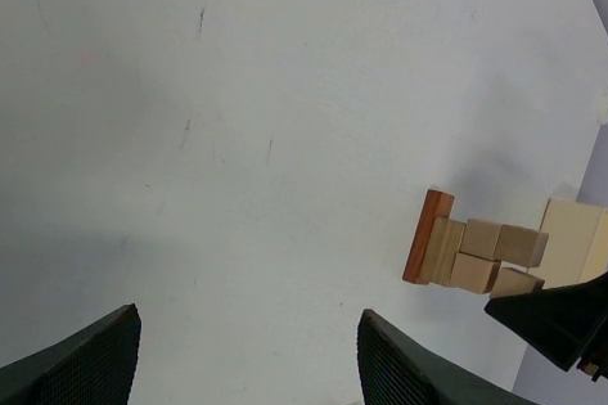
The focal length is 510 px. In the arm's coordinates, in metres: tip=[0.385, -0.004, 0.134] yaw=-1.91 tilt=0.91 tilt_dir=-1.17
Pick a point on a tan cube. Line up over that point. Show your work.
Tan cube: pixel (473, 273)
Going straight down, the gripper lands at: (67, 230)
Gap right in the picture ≈ 0.322 m
Gap up in the picture ≈ -0.085 m
Picture right, in the arm's axes = (cos(yaw), sin(yaw)) = (cos(-1.91), sin(-1.91)) = (-0.333, -0.943)
Picture up, in the arm's axes = (-sin(yaw), cos(yaw)) = (0.943, -0.333)
Move = gap right * picture right + gap up * picture up = 0.322 * (-0.333, -0.943) + (-0.085) * (0.943, -0.333) = (-0.187, -0.275) m
Target = tip + move = (0.385, -0.004) + (-0.187, -0.275) = (0.198, -0.279) m
Distance to move = sqrt((-0.187)^2 + (-0.275)^2) = 0.333 m
Lined up already (within 0.02 m)? 0.333 >= 0.02, so no
